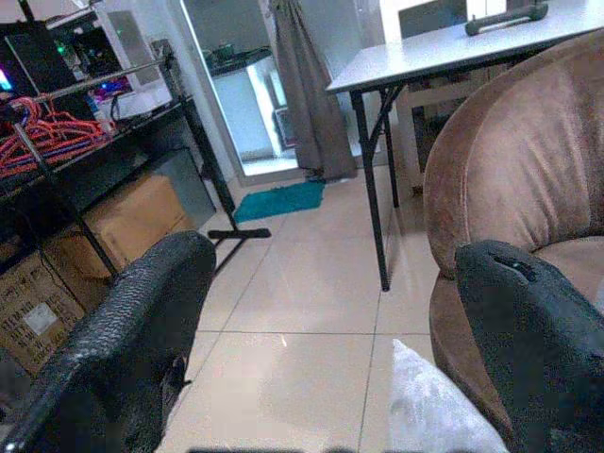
the depth at the spot at pixel (398, 439)? Measure in inches. Roughly is fine. Digits only.
24

In this image, which is closer: the spot at pixel (536, 307) or the spot at pixel (75, 121)?
spot at pixel (536, 307)

How much more depth does the spot at pixel (585, 241) have than the spot at pixel (407, 377)? Measure in inches. Roughly is fine. Digits only.
6

How far away does the spot at pixel (348, 80) sit from the point where this was shot? Measure in inches. Roughly is fine. Digits only.
40

What's the straight distance from the spot at pixel (75, 121) over to the spot at pixel (585, 241)? Measure in inches. Roughly is fine. Digits only.
53

